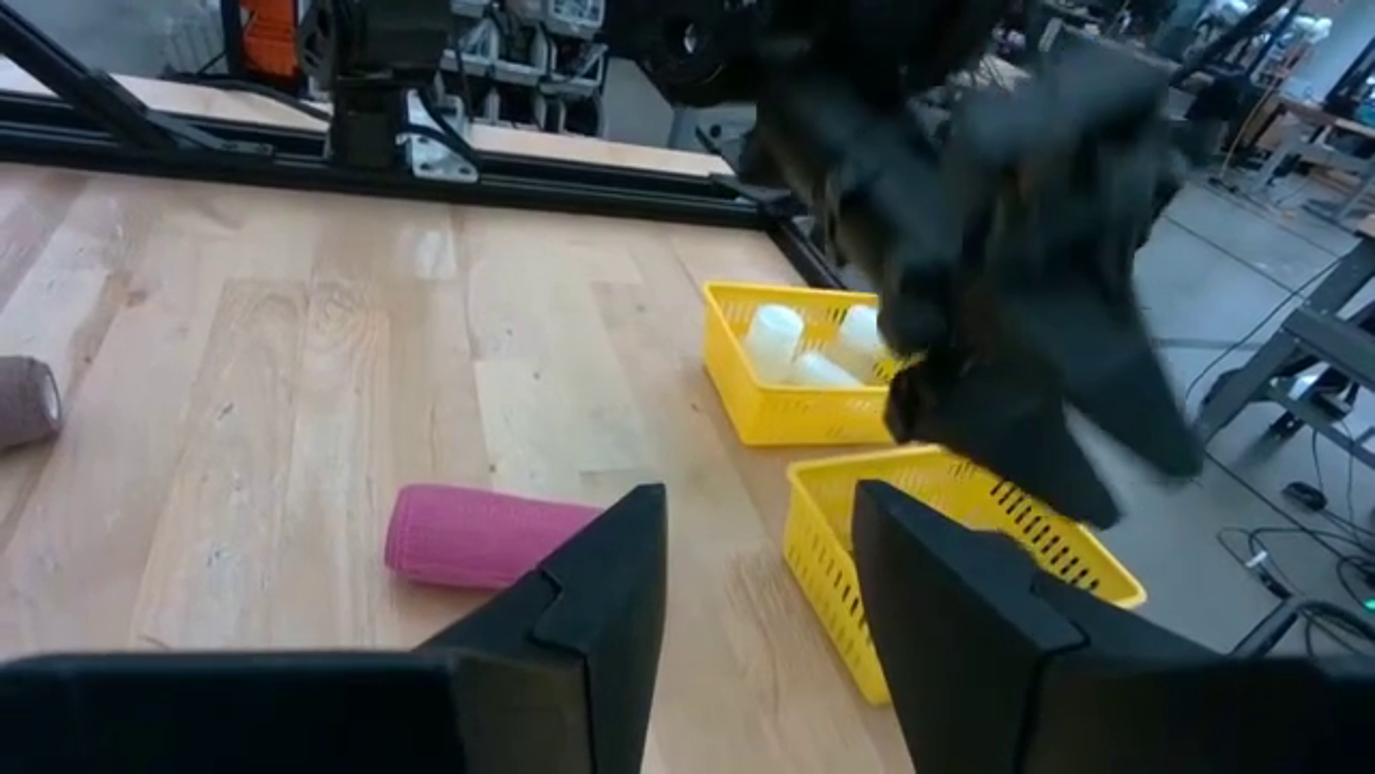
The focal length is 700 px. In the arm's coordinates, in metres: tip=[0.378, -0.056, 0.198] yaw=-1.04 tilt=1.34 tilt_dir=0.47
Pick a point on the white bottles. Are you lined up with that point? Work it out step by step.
White bottles: at (778, 345)
Where the gripper would land if lowered straight down: below the picture
Gap right in the picture ≈ 0.078 m
Gap up in the picture ≈ 0.301 m
Picture right, in the arm's axes = (cos(yaw), sin(yaw)) = (cos(-1.04), sin(-1.04)) = (0.506, -0.862)
Picture up, in the arm's axes = (-sin(yaw), cos(yaw)) = (0.862, 0.506)
Move = gap right · picture right + gap up · picture up = 0.078 · (0.506, -0.862) + 0.301 · (0.862, 0.506) = (0.299, 0.085) m
New position = tip + move = (0.378, -0.056) + (0.299, 0.085) = (0.677, 0.029) m
Distance to move = √(0.299² + 0.085²) = 0.311 m
Lined up (within 0.02 m)? 0.311 ≥ 0.02, so no
